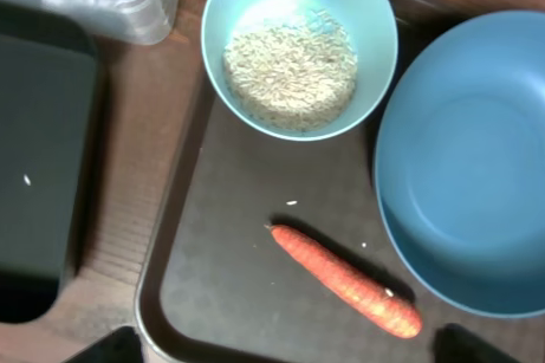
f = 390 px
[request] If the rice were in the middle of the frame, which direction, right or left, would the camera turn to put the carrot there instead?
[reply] right
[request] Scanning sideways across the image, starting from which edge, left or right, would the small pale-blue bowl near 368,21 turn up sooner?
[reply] right
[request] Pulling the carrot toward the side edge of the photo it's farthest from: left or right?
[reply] left
